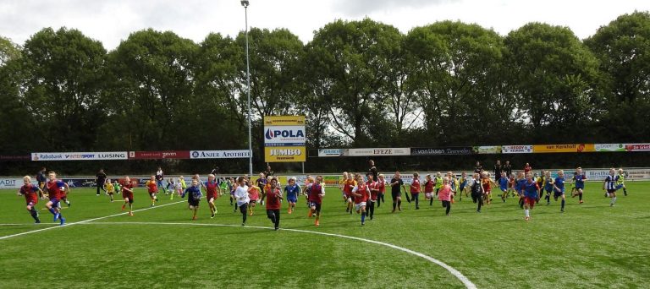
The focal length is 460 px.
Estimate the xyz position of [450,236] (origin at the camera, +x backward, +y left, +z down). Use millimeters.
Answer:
(-14258, -3881, 2835)

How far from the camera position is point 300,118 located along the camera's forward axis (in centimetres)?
4262

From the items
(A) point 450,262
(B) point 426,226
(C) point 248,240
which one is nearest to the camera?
(A) point 450,262

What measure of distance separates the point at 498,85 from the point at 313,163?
1032 inches

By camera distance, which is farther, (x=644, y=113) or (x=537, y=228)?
(x=644, y=113)

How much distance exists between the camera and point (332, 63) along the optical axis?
57938 mm

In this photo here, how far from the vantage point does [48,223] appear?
19.2 metres

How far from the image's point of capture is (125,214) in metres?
22.8

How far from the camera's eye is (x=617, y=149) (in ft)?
170

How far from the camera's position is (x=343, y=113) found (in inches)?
2384

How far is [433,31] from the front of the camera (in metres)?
60.1

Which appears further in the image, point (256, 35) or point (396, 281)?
point (256, 35)

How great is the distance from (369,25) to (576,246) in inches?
1984

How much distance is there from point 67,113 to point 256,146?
26.7 m

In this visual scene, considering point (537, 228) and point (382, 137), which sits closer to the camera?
point (537, 228)

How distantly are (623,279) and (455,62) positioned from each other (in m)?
53.5

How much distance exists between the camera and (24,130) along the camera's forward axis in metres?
60.8

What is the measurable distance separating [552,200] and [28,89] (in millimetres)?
63051

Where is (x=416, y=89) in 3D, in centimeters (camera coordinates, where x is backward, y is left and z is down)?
(-6062, -1206, -728)

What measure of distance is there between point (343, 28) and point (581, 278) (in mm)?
52703

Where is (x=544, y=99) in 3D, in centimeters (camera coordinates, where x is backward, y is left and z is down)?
(-5597, -2662, -549)

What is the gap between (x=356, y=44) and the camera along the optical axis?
58938 millimetres

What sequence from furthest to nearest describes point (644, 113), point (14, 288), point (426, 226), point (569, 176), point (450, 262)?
point (644, 113) → point (569, 176) → point (426, 226) → point (450, 262) → point (14, 288)
